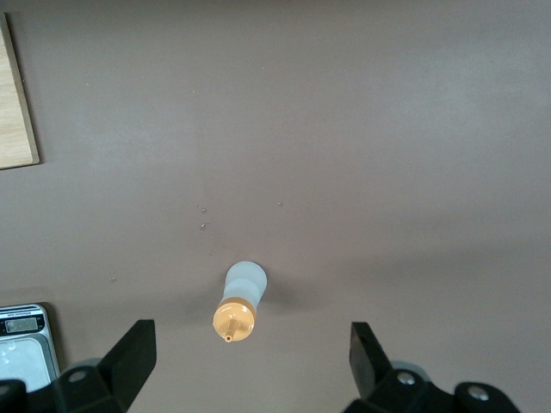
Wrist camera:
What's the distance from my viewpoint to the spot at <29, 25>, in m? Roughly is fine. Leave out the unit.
0.54
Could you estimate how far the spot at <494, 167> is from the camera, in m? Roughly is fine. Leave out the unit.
0.55
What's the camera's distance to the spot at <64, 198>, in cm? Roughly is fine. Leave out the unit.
57
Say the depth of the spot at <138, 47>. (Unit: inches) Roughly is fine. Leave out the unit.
21
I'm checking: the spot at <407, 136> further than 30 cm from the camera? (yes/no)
Yes.
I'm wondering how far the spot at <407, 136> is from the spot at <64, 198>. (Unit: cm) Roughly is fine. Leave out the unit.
59
